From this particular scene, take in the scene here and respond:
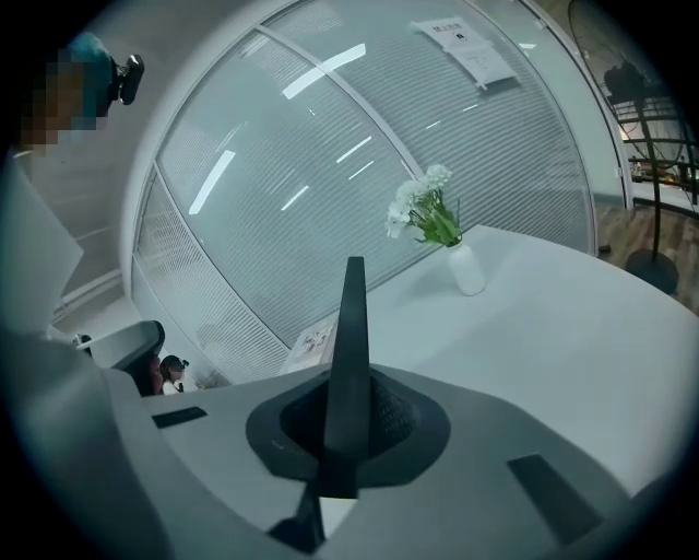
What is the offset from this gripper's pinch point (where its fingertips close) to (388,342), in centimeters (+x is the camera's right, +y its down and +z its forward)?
(9.9, 10.2, 28.0)

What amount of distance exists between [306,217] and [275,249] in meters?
0.218

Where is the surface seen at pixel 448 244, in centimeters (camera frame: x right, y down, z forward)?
(19.1, -7.0, 29.4)

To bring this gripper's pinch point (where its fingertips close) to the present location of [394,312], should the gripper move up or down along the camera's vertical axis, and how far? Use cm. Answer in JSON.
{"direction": "down", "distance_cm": 4.3}

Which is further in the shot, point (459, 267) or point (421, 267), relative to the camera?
point (421, 267)

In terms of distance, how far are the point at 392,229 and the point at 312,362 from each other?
42.1 centimetres

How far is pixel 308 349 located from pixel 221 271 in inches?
28.05

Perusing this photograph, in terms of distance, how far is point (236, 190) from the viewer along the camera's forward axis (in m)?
0.634

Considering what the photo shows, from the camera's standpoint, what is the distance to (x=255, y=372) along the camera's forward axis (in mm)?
1126

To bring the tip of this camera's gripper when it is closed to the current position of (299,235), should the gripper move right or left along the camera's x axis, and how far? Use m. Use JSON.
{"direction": "left", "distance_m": 0.217}

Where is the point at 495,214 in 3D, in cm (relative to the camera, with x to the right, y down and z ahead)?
(61.2, -27.6, 54.0)

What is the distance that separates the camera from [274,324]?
89.4 centimetres

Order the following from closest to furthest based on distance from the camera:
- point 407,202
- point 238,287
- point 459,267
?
point 407,202
point 459,267
point 238,287

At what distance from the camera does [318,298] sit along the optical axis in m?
0.796

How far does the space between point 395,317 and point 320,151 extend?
66.6 centimetres

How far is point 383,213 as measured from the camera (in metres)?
0.611

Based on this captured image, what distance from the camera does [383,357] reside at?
0.356 metres

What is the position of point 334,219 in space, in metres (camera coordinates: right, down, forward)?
(-0.066, -0.247, 0.646)

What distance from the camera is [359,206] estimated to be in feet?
2.010

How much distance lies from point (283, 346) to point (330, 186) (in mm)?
918

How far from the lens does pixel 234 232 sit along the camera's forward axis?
2.339ft

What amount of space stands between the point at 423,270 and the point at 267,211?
27.53 inches

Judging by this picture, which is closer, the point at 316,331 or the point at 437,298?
the point at 437,298

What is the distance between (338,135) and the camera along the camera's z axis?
20.19 inches

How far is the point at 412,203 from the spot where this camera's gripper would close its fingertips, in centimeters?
27.2

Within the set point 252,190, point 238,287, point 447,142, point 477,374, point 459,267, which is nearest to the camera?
point 477,374

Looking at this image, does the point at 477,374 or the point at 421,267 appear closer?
the point at 477,374
